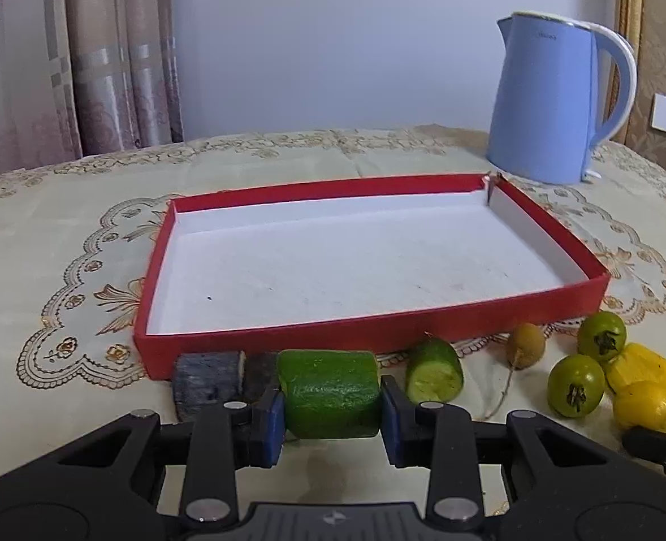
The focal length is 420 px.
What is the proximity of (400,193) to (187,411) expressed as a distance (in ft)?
0.94

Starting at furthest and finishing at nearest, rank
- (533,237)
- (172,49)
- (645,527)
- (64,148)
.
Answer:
(172,49) → (64,148) → (533,237) → (645,527)

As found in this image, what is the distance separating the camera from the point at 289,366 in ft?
0.46

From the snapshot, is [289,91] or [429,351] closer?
[429,351]

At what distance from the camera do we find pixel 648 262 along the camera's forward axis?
1.137ft

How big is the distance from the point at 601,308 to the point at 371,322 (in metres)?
0.20

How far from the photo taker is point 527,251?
1.136 ft

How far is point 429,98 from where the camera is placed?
1176 millimetres

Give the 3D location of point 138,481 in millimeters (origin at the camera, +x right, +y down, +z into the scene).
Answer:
(-38, 41, 70)

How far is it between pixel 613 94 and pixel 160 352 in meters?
1.07

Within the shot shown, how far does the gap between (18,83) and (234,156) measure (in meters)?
0.58

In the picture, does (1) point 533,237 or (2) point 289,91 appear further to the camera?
(2) point 289,91

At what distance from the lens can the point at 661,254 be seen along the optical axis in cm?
35.9

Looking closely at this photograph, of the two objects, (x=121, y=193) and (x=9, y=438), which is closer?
(x=9, y=438)

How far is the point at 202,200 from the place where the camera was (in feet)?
1.18

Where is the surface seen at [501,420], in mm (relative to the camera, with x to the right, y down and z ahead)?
(89, 78, 200)

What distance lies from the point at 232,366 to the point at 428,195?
0.28 m

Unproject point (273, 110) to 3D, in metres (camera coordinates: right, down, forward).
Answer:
(-0.183, -0.498, 1.247)

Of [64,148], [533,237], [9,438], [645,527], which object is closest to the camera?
[645,527]

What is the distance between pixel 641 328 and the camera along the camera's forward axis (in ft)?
0.86

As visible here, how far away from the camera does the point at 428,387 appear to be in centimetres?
20.4

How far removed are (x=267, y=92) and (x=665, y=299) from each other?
119.6 centimetres

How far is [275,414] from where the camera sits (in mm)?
110
